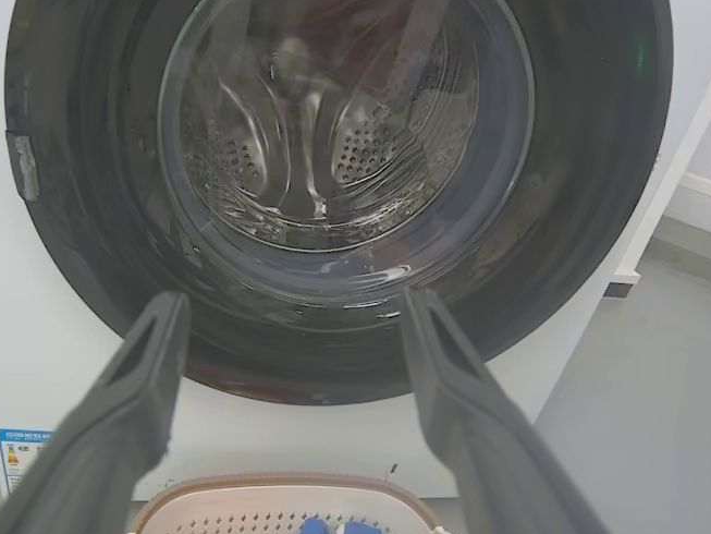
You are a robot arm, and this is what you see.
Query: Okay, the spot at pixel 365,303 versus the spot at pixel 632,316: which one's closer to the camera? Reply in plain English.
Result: Going with the spot at pixel 365,303.
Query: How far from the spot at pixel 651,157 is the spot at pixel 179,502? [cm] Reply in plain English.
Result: Around 52.0 cm, point to point.
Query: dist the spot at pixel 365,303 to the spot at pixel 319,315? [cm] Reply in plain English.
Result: Close to 4.7 cm.
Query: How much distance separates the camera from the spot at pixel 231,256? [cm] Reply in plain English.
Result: Around 48.9 cm.
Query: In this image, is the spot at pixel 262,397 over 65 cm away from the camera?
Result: Nope
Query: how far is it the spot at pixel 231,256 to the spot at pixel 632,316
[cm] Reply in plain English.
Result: About 117.9 cm apart.
